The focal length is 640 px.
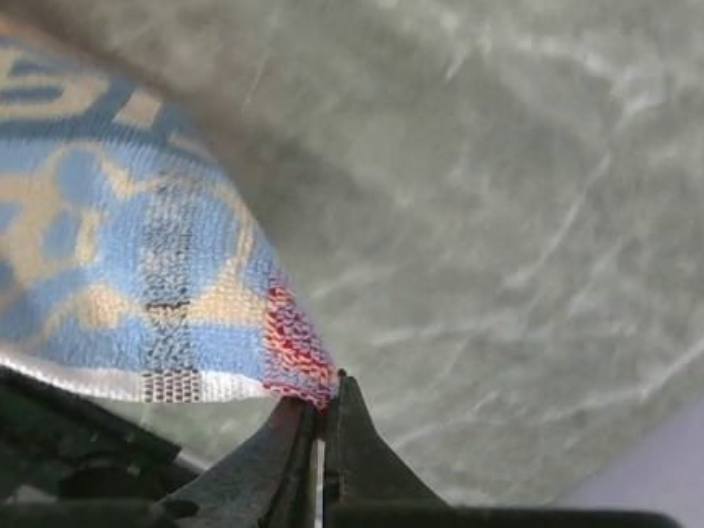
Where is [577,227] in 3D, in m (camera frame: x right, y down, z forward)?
(0.118, -0.019, 0.338)

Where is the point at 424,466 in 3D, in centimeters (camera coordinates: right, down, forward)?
(4.9, 13.6, 42.1)

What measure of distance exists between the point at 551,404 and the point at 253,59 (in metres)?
0.269

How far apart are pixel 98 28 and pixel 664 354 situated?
35.1 cm

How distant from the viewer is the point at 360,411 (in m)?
0.115

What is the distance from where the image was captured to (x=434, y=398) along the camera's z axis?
39.2cm

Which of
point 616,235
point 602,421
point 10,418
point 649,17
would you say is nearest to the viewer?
point 649,17

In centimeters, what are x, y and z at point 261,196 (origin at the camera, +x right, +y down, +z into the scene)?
(-4.5, -3.3, 32.4)

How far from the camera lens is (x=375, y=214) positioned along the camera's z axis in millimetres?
331

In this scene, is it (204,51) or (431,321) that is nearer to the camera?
(204,51)

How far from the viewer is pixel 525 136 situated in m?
0.313

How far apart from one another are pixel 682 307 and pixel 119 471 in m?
0.346

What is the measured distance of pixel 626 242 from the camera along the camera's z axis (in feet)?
1.126

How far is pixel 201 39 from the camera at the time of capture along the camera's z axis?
287 mm

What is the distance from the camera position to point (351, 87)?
0.982 ft

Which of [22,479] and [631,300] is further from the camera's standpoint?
[22,479]

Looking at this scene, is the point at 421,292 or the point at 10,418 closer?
the point at 421,292

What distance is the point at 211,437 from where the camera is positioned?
1.319ft

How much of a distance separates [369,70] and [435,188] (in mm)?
67

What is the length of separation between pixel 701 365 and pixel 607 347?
65mm

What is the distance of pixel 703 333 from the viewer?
375mm

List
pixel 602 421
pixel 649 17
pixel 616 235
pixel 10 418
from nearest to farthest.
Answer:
pixel 649 17
pixel 616 235
pixel 10 418
pixel 602 421

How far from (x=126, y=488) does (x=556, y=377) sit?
268 mm
